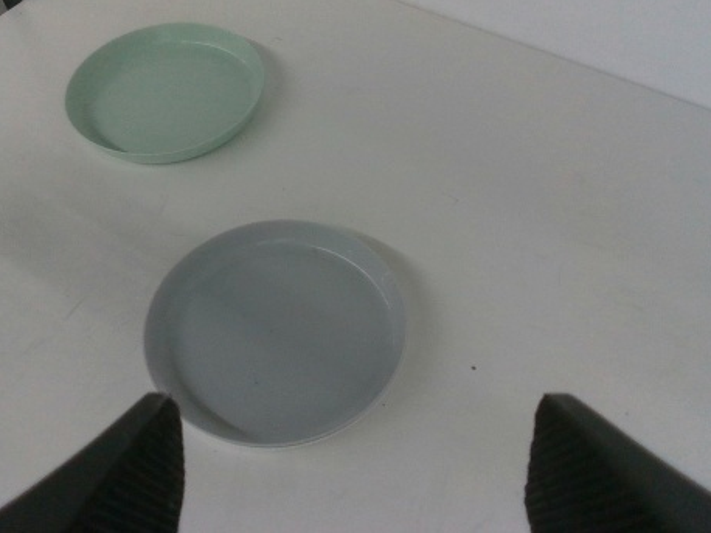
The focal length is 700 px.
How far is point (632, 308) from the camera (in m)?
0.497
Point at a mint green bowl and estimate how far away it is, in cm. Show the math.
Location: (166, 92)
Edge pixels: (65, 94), (263, 94)
Span in pixels = 263 - 65 = 198 px
True span ≈ 18.8 cm
Depth = focal length · true span / span in pixels = 700 · 18.8 / 198 = 66.5 cm
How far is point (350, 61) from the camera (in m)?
0.680
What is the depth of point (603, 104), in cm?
61.7
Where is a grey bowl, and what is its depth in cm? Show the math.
Location: (277, 330)
Edge pixels: (145, 334), (405, 334)
Span in pixels = 405 - 145 = 260 px
True span ≈ 18.2 cm
Depth = focal length · true span / span in pixels = 700 · 18.2 / 260 = 49.0 cm
